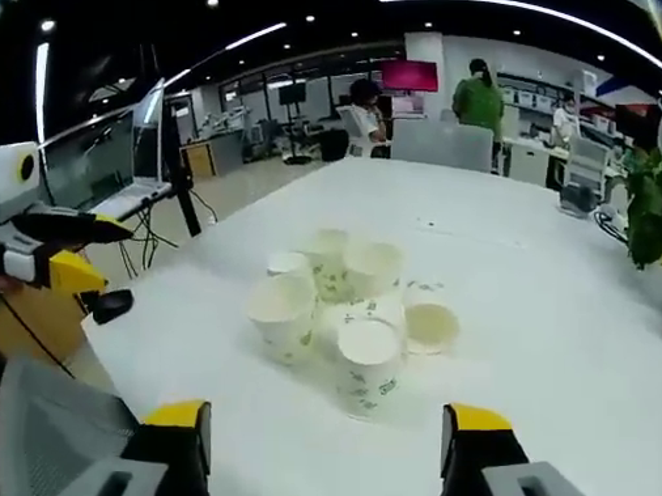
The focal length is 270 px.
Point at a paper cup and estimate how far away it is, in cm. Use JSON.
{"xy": [280, 304], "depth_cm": 27.6}
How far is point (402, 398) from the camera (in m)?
0.254
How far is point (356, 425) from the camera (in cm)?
23.6
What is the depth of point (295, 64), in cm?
441.0
